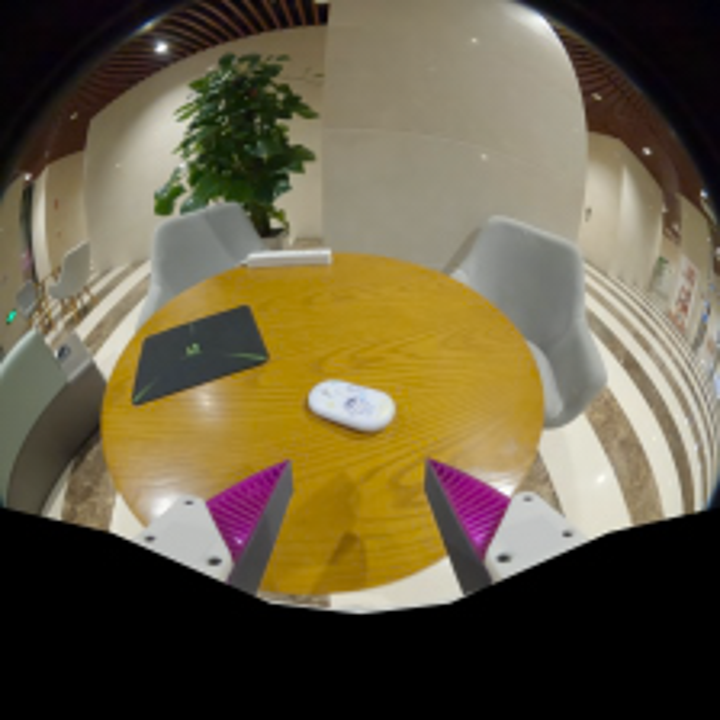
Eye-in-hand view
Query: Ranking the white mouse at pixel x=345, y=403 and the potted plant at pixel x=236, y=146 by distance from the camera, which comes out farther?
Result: The more distant is the potted plant.
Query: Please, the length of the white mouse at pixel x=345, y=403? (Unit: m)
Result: Roughly 0.104 metres at its longest.
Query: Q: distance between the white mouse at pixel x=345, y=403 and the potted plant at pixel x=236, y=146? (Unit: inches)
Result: It's about 65.1 inches.
